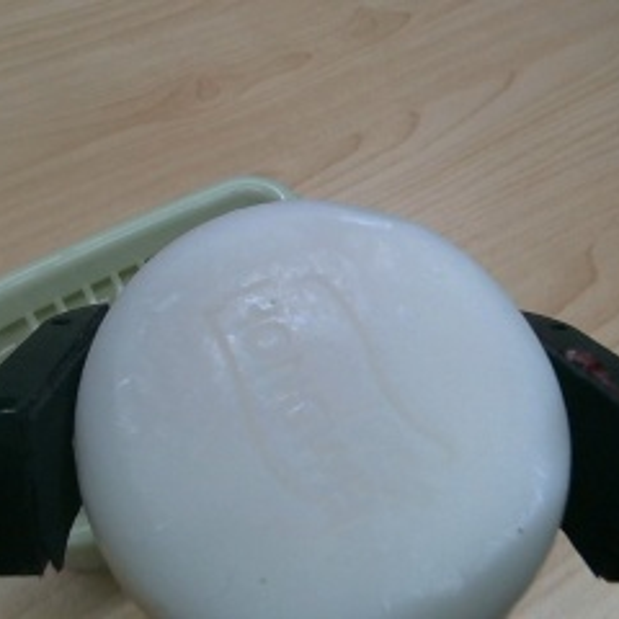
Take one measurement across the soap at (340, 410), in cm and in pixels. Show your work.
Physical size ≈ 6.1 cm
Endpoints: (78, 410), (563, 410)
Size in the image = 563 - 78 = 485 px
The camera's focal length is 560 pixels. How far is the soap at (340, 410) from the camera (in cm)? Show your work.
Depth = focal length * physical size / size in the image = 560 * 6.1 / 485 = 7.0 cm
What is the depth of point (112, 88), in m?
0.26
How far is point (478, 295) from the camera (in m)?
0.07
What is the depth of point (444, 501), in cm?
6.3
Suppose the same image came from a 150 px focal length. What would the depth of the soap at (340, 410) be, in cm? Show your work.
Depth = focal length * physical size / size in the image = 150 * 6.1 / 485 = 1.9 cm
